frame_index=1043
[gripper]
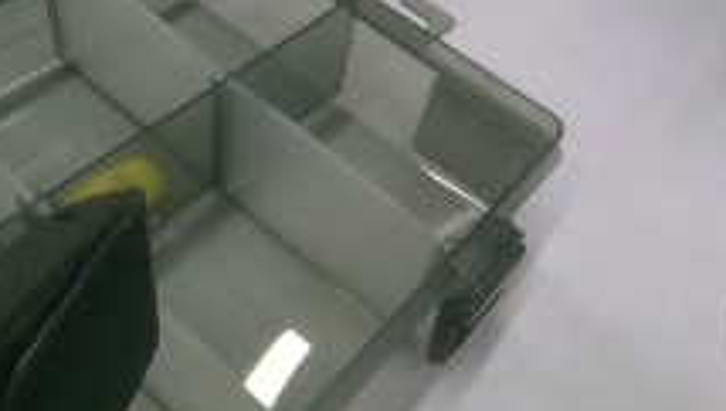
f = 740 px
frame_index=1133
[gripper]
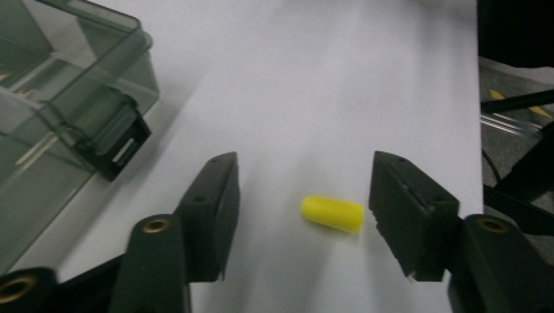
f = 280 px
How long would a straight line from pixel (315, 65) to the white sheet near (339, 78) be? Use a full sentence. The estimated distance from the white sheet near (339, 78) to pixel (315, 65) is 0.7 in.
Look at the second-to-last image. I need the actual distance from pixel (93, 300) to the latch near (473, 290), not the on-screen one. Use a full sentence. The direct distance between pixel (93, 300) and the latch near (473, 290) works out to 3.7 in.
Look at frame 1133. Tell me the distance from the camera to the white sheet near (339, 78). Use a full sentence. The camera sees the white sheet near (339, 78) at a depth of 6.7 in.
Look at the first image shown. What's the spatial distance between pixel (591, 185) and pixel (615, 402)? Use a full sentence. Measured in 3D, the distance from pixel (591, 185) to pixel (615, 402) is 2.7 in.
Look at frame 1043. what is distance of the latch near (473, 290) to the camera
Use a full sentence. Relative to the camera, the latch near (473, 290) sits at a depth of 6.1 in.
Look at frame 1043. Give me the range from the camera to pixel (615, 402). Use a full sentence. The depth of pixel (615, 402) is 7.1 in.
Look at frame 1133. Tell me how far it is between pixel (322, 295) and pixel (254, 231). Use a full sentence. The direct distance between pixel (322, 295) and pixel (254, 231) works out to 1.4 in.
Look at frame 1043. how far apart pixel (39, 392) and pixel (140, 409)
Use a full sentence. The distance from pixel (39, 392) to pixel (140, 409) is 3.9 in.
